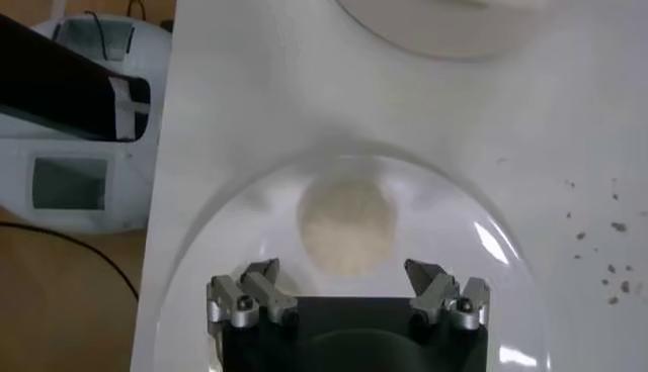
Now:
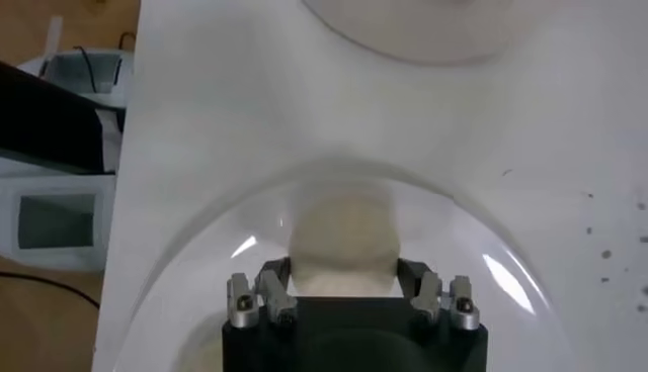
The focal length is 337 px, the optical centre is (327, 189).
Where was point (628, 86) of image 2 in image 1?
[618, 86]
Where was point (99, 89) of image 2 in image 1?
[110, 56]
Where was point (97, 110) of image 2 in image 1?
[110, 78]
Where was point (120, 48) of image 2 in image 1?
[129, 15]
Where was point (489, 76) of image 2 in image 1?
[492, 69]
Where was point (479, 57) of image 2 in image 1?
[485, 50]
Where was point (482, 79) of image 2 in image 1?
[486, 72]
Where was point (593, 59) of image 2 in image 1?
[589, 59]
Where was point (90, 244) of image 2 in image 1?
[102, 208]
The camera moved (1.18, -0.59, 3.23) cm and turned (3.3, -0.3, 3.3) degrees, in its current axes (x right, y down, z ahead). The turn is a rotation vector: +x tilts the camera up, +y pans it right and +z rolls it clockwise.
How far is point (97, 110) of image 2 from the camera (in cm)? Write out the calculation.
Same point in image 1: (110, 78)
Lens distortion: small
With the camera's turn undone = (110, 78) rotated by (-3.3, 0.3, -3.3) degrees = (111, 112)
Shift in x = 111 - 97 = 14 px
Pixels from centre = 111 - 327 = -216 px
Depth = (focal length * move right - pixels from centre * move ahead) / shift = (337 * 1.18 - (-216) * 3.23) / 14 = (397.66 - (-697.68)) / 14 = 1095.34 / 14 = 78.2 cm
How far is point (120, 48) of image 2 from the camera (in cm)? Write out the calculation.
Same point in image 1: (129, 15)
Lens distortion: small
With the camera's turn undone = (129, 15) rotated by (-3.3, 0.3, -3.3) degrees = (128, 51)
Shift in x = 128 - 120 = 8 px, too small to triangulate
Estimated depth ~ 116.9 cm
